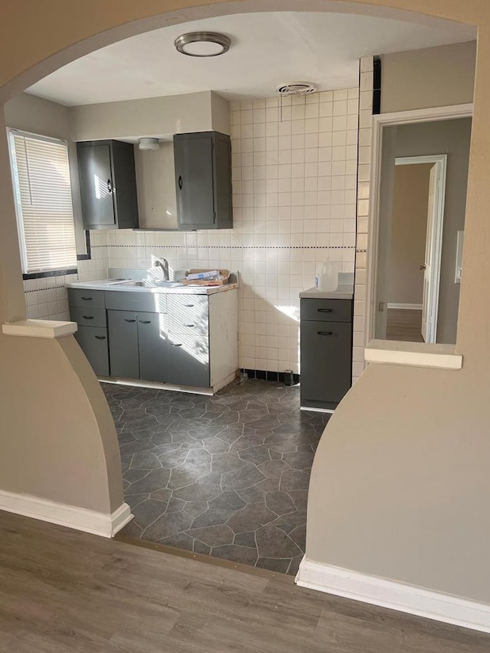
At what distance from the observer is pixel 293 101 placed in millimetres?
3973

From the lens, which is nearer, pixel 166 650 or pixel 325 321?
pixel 166 650

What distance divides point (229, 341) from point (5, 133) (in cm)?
257

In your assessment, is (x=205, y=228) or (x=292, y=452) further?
(x=205, y=228)

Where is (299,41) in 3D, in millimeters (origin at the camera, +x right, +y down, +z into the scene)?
(319, -1673, 2841)

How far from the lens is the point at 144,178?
4.62 m

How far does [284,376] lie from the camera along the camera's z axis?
4430 mm

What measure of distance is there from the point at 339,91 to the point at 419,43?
95cm

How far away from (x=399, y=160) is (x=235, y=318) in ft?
7.57

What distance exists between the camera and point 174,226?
15.0 ft

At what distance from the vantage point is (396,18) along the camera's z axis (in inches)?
60.4

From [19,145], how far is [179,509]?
3.17 m

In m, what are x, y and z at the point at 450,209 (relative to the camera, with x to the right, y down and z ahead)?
(1.88, -1.07, 4.41)

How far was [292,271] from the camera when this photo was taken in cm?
425

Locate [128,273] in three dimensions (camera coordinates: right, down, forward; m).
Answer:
(-1.16, -0.53, 4.82)

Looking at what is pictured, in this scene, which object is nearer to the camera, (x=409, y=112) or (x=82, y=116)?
(x=409, y=112)

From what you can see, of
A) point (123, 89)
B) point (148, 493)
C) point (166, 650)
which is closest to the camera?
point (166, 650)

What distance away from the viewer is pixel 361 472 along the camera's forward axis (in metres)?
1.78

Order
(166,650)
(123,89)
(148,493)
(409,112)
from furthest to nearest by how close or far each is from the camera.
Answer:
(123,89), (409,112), (148,493), (166,650)

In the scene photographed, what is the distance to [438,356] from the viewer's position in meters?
1.60

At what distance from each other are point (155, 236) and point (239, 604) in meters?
3.54

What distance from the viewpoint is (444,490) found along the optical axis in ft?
5.51

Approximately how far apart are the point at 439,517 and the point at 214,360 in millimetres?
2596
